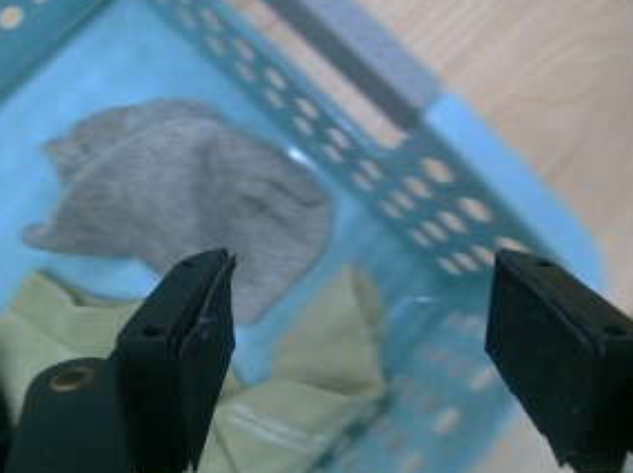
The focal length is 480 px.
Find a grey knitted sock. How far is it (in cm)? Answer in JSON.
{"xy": [183, 189], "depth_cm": 16.4}
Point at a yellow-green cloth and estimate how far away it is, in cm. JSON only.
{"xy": [280, 418], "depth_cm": 16.3}
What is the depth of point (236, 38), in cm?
16.5
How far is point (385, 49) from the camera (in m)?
0.12
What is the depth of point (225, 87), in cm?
19.9
